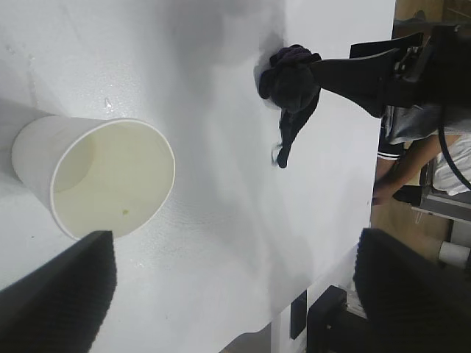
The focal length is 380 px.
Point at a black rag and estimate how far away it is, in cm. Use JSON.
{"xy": [288, 84], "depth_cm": 37.0}
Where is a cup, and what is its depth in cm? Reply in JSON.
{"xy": [101, 174], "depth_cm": 25.3}
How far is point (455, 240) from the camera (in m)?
3.645
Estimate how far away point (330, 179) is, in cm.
57.5
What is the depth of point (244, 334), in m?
0.482
